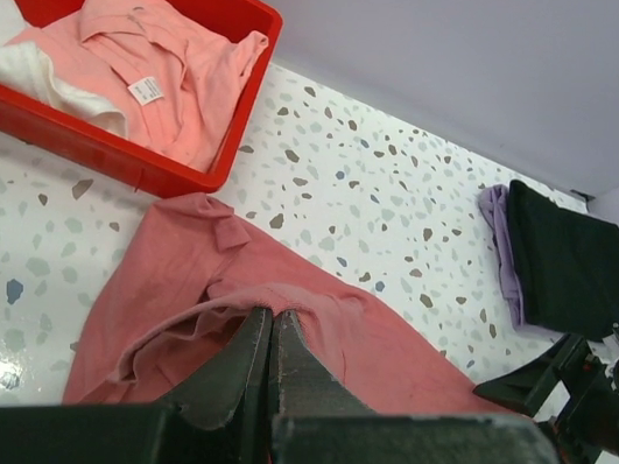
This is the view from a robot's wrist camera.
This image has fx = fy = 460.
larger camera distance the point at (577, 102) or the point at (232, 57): point at (577, 102)
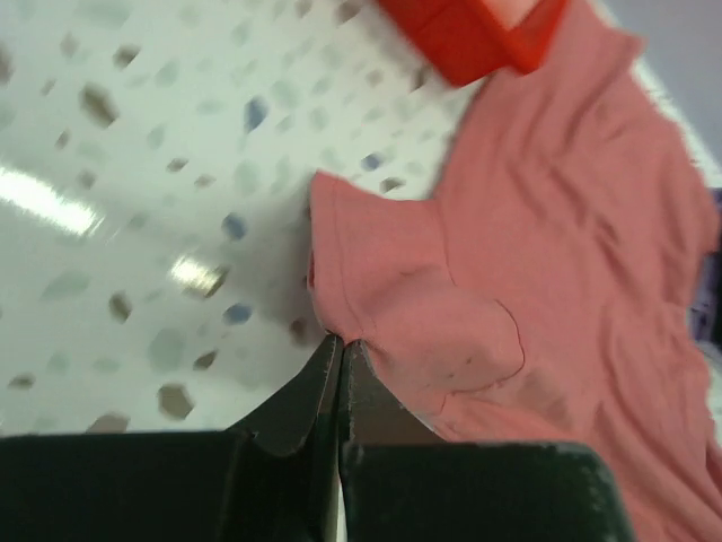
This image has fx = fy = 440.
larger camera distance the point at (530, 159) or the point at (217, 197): point at (530, 159)
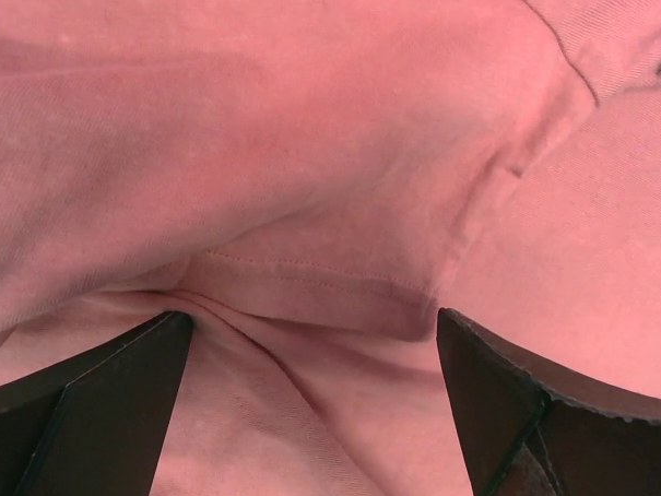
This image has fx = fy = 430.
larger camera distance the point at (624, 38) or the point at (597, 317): point at (597, 317)
